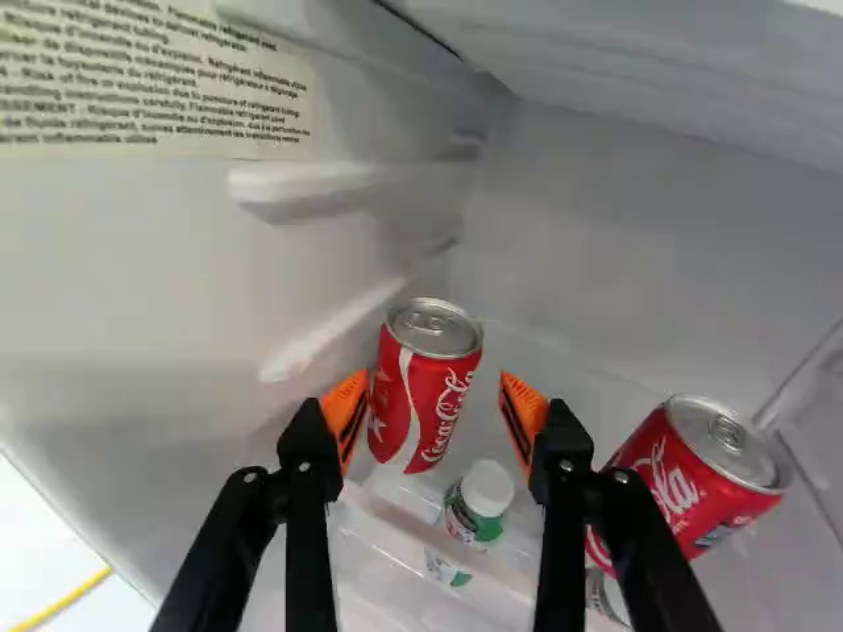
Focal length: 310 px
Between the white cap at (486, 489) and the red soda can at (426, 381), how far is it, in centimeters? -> ~13.7 cm
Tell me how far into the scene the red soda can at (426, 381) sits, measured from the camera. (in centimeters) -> ~15.5 cm
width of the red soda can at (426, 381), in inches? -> ~2.1 in
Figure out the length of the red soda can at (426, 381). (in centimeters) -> ~10.6 cm
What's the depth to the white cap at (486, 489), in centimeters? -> ~24.1 cm
